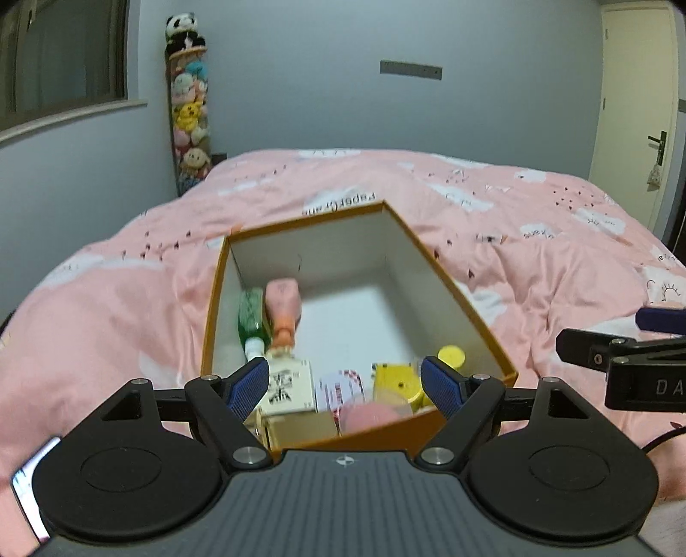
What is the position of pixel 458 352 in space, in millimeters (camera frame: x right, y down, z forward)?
(92, 55, 245)

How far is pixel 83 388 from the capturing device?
0.174 m

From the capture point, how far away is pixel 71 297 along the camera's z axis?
0.244 meters

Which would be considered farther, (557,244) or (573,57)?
(573,57)

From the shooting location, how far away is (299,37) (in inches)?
64.13

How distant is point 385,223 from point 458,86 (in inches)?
80.28

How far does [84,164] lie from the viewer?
102.2 cm

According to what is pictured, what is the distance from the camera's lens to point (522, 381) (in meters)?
0.288

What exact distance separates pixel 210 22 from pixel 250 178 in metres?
1.638

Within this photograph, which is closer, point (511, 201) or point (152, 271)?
point (152, 271)

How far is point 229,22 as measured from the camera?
1508mm

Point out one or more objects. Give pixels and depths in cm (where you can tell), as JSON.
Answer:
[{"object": "cream carton", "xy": [290, 386], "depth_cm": 30.1}, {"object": "orange box", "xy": [480, 317]}, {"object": "pink bottle", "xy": [283, 302], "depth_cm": 39.1}, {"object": "pink bedspread", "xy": [536, 266], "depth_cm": 46.5}, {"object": "green bottle", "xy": [251, 317], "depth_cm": 36.6}, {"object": "yellow cap", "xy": [451, 356]}]

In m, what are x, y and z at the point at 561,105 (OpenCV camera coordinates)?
(1.698, -1.386, 1.808)

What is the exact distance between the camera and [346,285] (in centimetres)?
46.1

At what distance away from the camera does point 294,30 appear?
1599 mm

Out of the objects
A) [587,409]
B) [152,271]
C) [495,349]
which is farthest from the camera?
[152,271]

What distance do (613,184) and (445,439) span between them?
2.800 meters

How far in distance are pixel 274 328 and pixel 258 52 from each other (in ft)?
6.786
